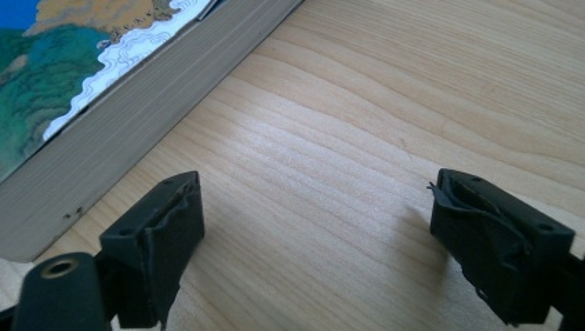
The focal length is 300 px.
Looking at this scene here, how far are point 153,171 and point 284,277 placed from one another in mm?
63

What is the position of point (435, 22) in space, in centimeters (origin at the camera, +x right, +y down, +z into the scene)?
(7.7, -7.6, 16.0)

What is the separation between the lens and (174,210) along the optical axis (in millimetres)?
70

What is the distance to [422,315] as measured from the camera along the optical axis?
0.299 feet

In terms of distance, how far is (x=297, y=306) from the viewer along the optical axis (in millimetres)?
92

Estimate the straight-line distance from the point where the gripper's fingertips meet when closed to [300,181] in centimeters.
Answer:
0.6

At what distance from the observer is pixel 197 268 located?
9.7cm

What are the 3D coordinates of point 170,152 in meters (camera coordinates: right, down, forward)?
(-0.048, -0.005, 0.118)

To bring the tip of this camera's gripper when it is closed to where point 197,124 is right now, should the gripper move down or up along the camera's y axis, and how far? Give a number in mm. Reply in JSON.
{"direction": "up", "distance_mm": 23}

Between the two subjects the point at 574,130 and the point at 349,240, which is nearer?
the point at 349,240

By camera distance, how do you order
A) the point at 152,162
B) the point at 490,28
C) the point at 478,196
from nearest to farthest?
1. the point at 478,196
2. the point at 152,162
3. the point at 490,28

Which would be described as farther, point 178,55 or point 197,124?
point 197,124

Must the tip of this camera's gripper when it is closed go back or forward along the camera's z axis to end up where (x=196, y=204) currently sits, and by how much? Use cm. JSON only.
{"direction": "back", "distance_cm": 3.0}

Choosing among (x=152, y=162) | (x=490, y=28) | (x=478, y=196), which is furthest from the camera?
(x=490, y=28)

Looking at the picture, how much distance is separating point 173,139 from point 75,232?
46 millimetres

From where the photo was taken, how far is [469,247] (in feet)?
0.23

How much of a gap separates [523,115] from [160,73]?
0.485 feet

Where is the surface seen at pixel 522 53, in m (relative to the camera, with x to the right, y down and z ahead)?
(0.115, -0.056, 0.149)

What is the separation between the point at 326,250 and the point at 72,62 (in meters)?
0.10

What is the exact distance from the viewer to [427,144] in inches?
4.80

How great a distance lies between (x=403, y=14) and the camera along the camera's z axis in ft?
0.54

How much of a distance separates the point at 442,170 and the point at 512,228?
0.093 ft

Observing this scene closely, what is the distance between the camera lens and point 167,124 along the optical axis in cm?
11.8

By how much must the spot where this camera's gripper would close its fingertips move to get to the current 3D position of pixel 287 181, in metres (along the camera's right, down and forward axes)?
(-0.010, 0.000, 0.000)

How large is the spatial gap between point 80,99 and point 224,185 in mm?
51

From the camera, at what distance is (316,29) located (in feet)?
0.51

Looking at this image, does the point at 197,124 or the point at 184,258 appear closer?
the point at 184,258
